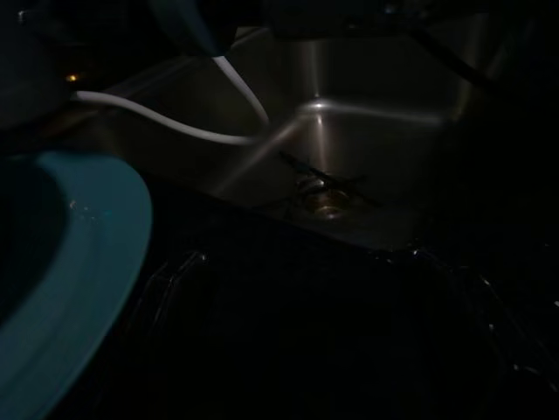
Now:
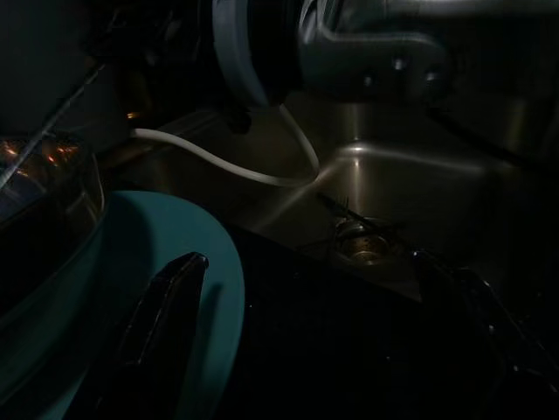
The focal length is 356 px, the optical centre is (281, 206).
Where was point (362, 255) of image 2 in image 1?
[325, 210]
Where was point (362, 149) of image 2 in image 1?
[323, 105]
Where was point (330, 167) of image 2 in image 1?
[292, 125]
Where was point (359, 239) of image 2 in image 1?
[320, 194]
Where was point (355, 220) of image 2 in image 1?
[317, 177]
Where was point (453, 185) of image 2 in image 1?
[412, 138]
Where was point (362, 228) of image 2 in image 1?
[323, 184]
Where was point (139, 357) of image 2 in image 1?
on the gripper
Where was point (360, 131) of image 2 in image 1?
[320, 88]
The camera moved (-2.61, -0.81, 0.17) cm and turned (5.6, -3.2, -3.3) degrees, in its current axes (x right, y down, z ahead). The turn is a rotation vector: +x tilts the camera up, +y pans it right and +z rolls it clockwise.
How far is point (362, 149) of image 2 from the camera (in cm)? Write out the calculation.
Same point in image 1: (323, 105)
Lens distortion: small
With the camera's turn undone = (323, 105) rotated by (-5.6, 3.2, 3.3) degrees = (347, 144)
Shift in x = 347 - 362 = -15 px
Pixels from centre = 347 - 281 = 66 px
Depth = (focal length * move right - pixels from centre * move ahead) / shift = (356 * (-2.61) - 66 * 0.17) / (-15) = (-929.16 - 11.22) / (-15) = -940.38 / (-15) = 62.7 cm
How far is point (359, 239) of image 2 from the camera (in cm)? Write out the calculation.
Same point in image 1: (320, 194)
Lens distortion: small
With the camera's turn undone = (320, 194) rotated by (-5.6, 3.2, 3.3) degrees = (340, 232)
Shift in x = 340 - 359 = -19 px
Pixels from centre = 340 - 281 = 59 px
Depth = (focal length * move right - pixels from centre * move ahead) / shift = (356 * (-2.61) - 59 * 0.17) / (-19) = (-929.16 - 10.03) / (-19) = -939.19 / (-19) = 49.4 cm
